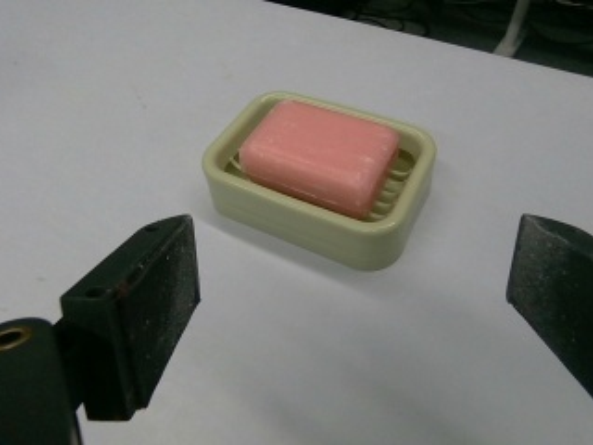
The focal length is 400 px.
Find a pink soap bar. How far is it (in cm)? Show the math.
Position in the image: (315, 152)
Edge pixels: (253, 133), (383, 176)
Apparent span = sqrt((383 - 253)**2 + (176 - 133)**2) = 137 px
Real span ~ 7.5 cm
Depth = focal length * real span / apparent span = 400 * 7.5 / 137 = 21.9 cm
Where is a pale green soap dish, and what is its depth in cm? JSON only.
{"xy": [360, 243], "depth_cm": 20.2}
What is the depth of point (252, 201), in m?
0.220
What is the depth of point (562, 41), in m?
1.626
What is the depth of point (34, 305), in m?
0.218
